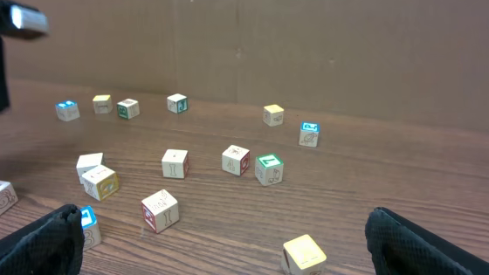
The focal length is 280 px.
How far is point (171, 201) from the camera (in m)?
0.321
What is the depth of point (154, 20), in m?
0.622
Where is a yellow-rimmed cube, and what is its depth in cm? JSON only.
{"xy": [302, 260], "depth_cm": 25.1}
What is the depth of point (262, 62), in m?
0.594
